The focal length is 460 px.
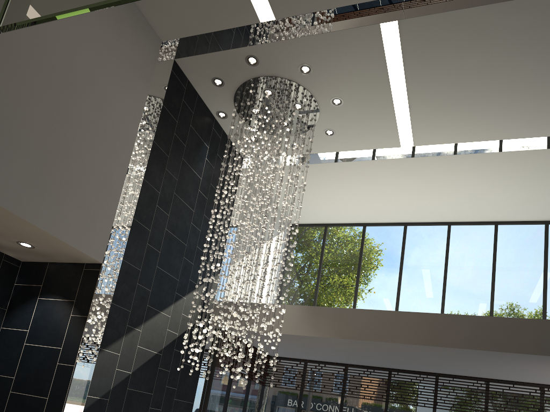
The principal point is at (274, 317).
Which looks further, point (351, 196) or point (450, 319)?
point (351, 196)

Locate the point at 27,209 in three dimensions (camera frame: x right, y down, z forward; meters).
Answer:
(-2.35, -1.02, 4.40)

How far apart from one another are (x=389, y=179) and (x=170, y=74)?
162 inches

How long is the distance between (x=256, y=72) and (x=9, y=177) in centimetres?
368

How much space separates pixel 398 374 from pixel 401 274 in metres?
2.06

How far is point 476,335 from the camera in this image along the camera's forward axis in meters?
6.49

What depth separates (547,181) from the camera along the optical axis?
762cm

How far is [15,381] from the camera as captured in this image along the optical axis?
17.4ft

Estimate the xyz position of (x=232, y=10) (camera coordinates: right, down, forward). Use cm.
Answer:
(-50, -361, 546)

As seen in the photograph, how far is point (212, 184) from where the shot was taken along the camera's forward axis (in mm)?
7491

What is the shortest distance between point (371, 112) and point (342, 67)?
37.0 inches

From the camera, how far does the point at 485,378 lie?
27.4ft

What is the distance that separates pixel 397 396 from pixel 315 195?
4273mm

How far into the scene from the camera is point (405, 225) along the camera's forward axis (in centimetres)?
977

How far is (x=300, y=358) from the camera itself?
9.66 metres

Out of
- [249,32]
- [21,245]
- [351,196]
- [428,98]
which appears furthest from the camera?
[351,196]

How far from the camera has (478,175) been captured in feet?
25.5

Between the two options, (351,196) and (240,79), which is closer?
(240,79)

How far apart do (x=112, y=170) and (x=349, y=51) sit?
3.26m

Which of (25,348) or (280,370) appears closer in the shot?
(25,348)

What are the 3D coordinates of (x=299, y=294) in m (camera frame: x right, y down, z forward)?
(0.54, -0.49, 10.20)

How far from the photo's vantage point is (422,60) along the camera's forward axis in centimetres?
570

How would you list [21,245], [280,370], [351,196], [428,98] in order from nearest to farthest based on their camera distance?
[21,245]
[428,98]
[351,196]
[280,370]
